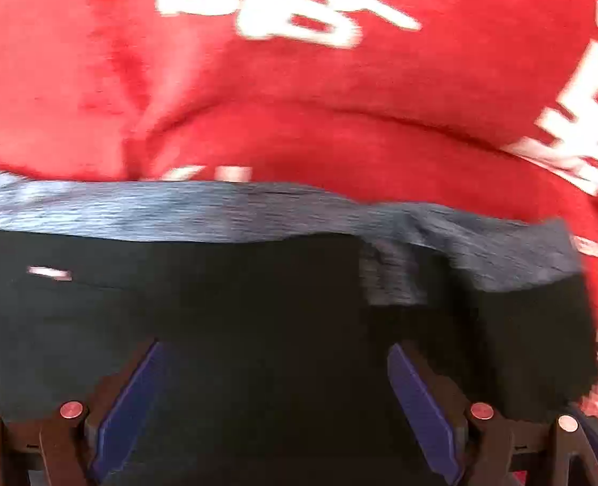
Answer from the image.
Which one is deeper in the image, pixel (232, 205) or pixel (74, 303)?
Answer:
pixel (232, 205)
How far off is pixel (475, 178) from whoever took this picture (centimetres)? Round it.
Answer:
30cm
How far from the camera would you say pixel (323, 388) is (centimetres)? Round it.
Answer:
17cm
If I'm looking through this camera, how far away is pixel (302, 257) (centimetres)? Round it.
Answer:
21cm
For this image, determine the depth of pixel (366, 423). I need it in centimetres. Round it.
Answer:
17cm
